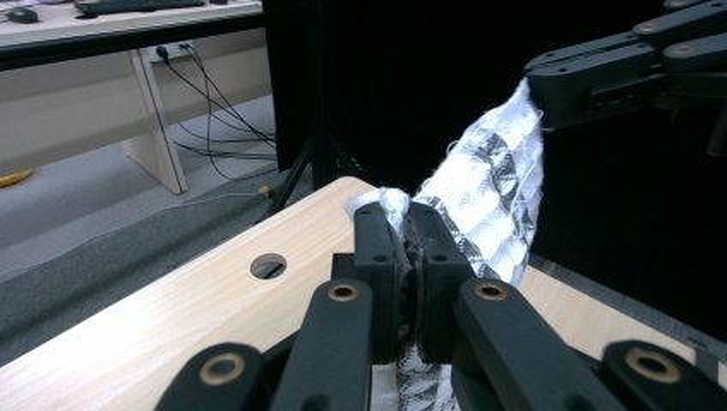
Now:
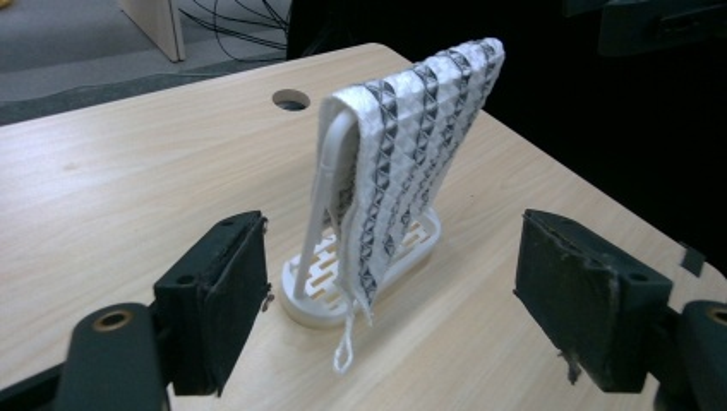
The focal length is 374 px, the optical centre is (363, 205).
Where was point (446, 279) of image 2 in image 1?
out of view
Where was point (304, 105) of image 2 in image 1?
[281, 264]
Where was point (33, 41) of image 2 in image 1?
[52, 204]
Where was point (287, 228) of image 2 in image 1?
out of view
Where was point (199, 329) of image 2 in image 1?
on the gripper
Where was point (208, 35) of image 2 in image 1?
[205, 161]
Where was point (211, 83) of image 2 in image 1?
[193, 265]
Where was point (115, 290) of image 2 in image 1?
out of view
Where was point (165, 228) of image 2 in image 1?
out of view
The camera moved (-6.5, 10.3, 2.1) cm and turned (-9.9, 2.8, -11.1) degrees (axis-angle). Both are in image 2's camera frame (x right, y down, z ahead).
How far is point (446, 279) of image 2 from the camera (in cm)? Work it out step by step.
In image 1: out of view, so can't triangulate
Estimated depth ~ 34.7 cm
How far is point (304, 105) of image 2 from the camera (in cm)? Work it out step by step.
In image 1: (281, 264)
Lens distortion: small
Without the rotation = (281, 264) rotated by (9.9, -2.8, 11.1) degrees = (259, 181)
Shift in y = 181 - 105 = 76 px
Pixels from centre = 181 - 205 = -24 px
Depth = (focal length * move down - pixels from centre * move ahead) / shift = (374 * 10.3 - (-24) * 2.1) / 76 = (3852.2 - (-50.4)) / 76 = 3902.6 / 76 = 51.4 cm
